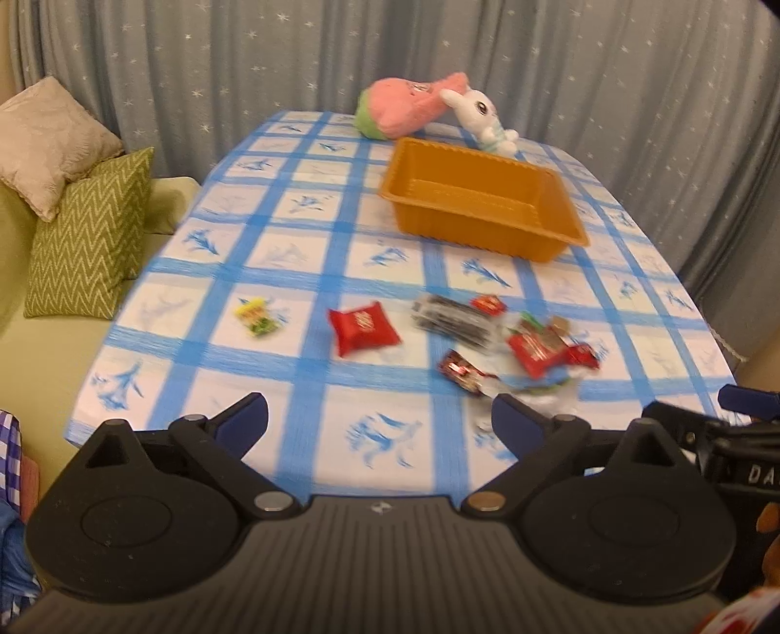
* **breadth of the puffy red square packet at (362, 328):** 0.039 m
* **depth to the small yellow-and-green packet at (255, 317):** 0.334 m
* **estimated 3D distance, the dark red twisted wrapper at (461, 371) to the puffy red square packet at (362, 328):** 0.094 m
* **straight-line distance the white plush rabbit at (480, 117) to the grey star-printed curtain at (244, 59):** 0.648 m
